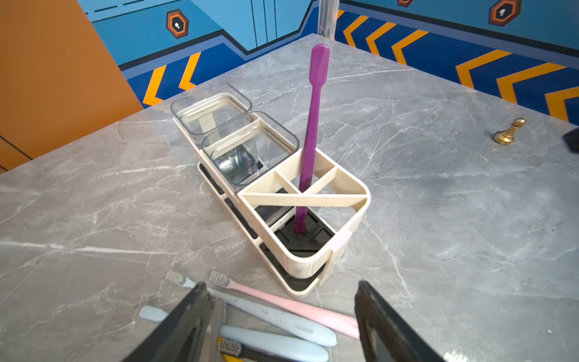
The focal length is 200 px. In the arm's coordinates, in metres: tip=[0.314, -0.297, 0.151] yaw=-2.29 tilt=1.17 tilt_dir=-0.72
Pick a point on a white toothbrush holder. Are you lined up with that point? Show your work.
White toothbrush holder: at (350, 185)
Where the gripper would land if lowered straight down: (286, 327)
Error right in the picture: about 0.053 m
Error up in the picture: about 0.076 m
Picture right, in the arm's axes = (cos(yaw), sin(yaw)) = (cos(-2.29), sin(-2.29)) = (-0.659, -0.752)
Picture up, in the arm's axes = (-sin(yaw), cos(yaw)) = (0.752, -0.659)
Move = error right * picture right + error up * picture up = 0.053 * (-0.659, -0.752) + 0.076 * (0.752, -0.659) = (0.022, -0.090) m
Target = tip + move = (0.314, -0.297) + (0.022, -0.090) = (0.336, -0.387) m
Length of the move = sqrt(0.022^2 + (-0.090)^2) = 0.093 m
Lined up (within 0.02 m)? 0.093 >= 0.02, so no
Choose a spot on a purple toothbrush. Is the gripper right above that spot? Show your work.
Purple toothbrush: at (310, 131)
Where the gripper would land if lowered straight down: (286, 327)
Error right in the picture: about 0.023 m
Error up in the picture: about 0.112 m
Picture right, in the arm's axes = (cos(yaw), sin(yaw)) = (cos(-2.29), sin(-2.29)) = (-0.659, -0.752)
Picture up, in the arm's axes = (-sin(yaw), cos(yaw)) = (0.752, -0.659)
Move = error right * picture right + error up * picture up = 0.023 * (-0.659, -0.752) + 0.112 * (0.752, -0.659) = (0.069, -0.091) m
Target = tip + move = (0.314, -0.297) + (0.069, -0.091) = (0.383, -0.388) m
Length of the move = sqrt(0.069^2 + (-0.091)^2) = 0.114 m
Lined up (within 0.02 m)? 0.114 >= 0.02, so no
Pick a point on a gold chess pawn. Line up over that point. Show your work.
Gold chess pawn: at (509, 131)
Where the gripper would land if lowered straight down: (286, 327)
Error right in the picture: about 0.359 m
Error up in the picture: about 0.235 m
Picture right, in the arm's axes = (cos(yaw), sin(yaw)) = (cos(-2.29), sin(-2.29)) = (-0.659, -0.752)
Picture up, in the arm's axes = (-sin(yaw), cos(yaw)) = (0.752, -0.659)
Move = error right * picture right + error up * picture up = 0.359 * (-0.659, -0.752) + 0.235 * (0.752, -0.659) = (-0.060, -0.425) m
Target = tip + move = (0.314, -0.297) + (-0.060, -0.425) = (0.254, -0.722) m
Length of the move = sqrt((-0.060)^2 + (-0.425)^2) = 0.429 m
Lined up before moving (within 0.02 m)? 0.429 >= 0.02, so no
